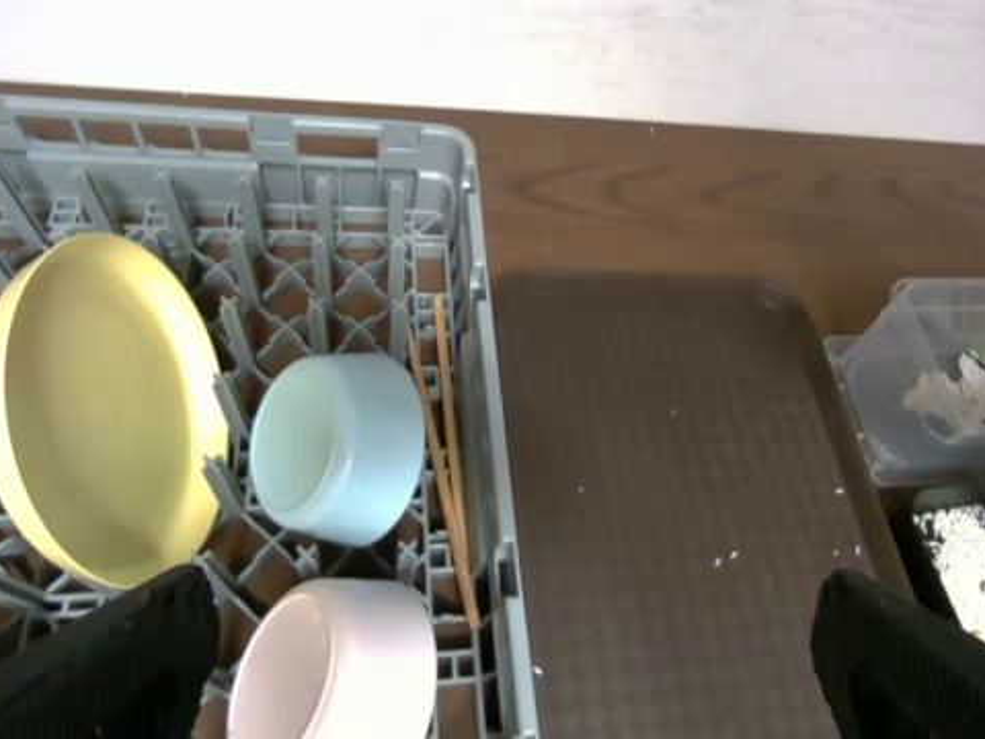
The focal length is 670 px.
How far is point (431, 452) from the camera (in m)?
0.462
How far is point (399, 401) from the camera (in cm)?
37.6
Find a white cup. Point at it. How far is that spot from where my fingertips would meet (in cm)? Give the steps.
Where the fingertips would meet: pixel (501, 606), depth ≈ 9.5 cm
White cup: pixel (335, 460), depth ≈ 35.6 cm
Forward = object depth - fingertip depth = 35.6 - 9.5 = 26.1 cm
Right of the fingertips ≈ -9.1 cm
Down from the fingertips ≈ 1.4 cm
Distance = sqrt(forward^2 + right^2 + down^2) = sqrt(26.1^2 + (-9.1)^2 + 1.4^2) = 27.7 cm
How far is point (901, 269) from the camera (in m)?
0.668
